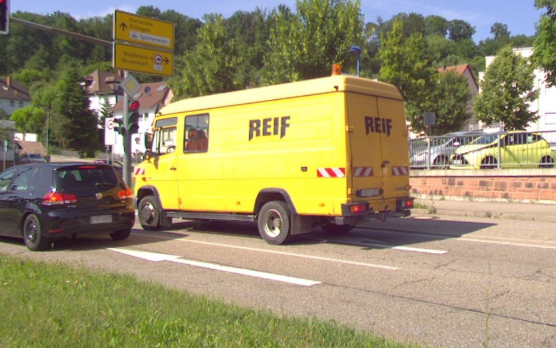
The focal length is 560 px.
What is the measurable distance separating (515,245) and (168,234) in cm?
678

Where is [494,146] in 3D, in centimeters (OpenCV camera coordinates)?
(625, -77, 1576)

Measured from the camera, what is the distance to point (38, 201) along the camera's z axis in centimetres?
957

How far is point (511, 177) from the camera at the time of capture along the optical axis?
50.0 feet

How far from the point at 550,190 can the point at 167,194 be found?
9847mm

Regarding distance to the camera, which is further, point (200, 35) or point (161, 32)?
point (200, 35)

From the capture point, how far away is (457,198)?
16391mm

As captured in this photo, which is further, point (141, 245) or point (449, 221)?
point (449, 221)

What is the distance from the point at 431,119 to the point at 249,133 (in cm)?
1854

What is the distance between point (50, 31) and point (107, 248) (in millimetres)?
10685

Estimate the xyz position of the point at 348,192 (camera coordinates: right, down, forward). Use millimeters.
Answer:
(1118, 281, 8802)

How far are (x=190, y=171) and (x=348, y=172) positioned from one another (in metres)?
3.79

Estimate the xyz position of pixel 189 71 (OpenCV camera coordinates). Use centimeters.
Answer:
(-502, -581, 3315)

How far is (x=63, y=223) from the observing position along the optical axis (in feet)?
31.4

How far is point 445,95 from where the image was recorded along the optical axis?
4905 cm

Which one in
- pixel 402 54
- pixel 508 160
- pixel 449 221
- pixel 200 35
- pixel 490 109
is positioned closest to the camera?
pixel 449 221

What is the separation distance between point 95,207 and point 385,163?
4.98 metres

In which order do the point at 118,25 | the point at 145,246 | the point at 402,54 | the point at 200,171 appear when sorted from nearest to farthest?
1. the point at 145,246
2. the point at 200,171
3. the point at 118,25
4. the point at 402,54

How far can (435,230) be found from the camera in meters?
11.1

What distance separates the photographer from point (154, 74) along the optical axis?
20.3 m

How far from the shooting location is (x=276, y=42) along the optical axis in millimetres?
22691

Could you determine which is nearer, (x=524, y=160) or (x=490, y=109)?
(x=524, y=160)

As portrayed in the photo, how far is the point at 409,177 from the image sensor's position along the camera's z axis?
33.4ft
